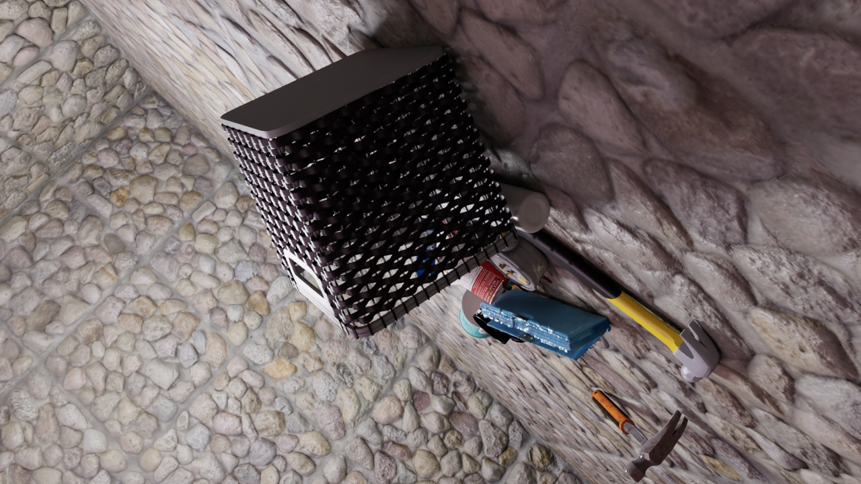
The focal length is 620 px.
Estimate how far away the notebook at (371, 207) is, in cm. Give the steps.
Edge pixels: (317, 211), (430, 212)
Physical size ≈ 21.4 cm
Size in the image = √((430 − 317)² + (212 − 211)²) = 113 px
Depth = focal length × physical size / size in the image = 620 × 21.4 / 113 = 117.4 cm
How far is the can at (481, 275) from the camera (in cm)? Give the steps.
Edge pixels: (459, 284), (510, 235)
Physical size ≈ 12.4 cm
Size in the image = √((510 − 459)² + (284 − 235)²) = 71 px
Depth = focal length × physical size / size in the image = 620 × 12.4 / 71 = 108.3 cm
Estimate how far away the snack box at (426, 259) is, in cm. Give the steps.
Edge pixels: (426, 215), (424, 276)
Physical size ≈ 10.5 cm
Size in the image = √((426 − 424)² + (276 − 215)²) = 61 px
Depth = focal length × physical size / size in the image = 620 × 10.5 / 61 = 106.7 cm
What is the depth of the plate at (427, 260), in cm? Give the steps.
Edge pixels: (426, 214), (423, 276)
Physical size ≈ 12.2 cm
Size in the image = √((426 − 423)² + (276 − 214)²) = 62 px
Depth = focal length × physical size / size in the image = 620 × 12.2 / 62 = 122.0 cm
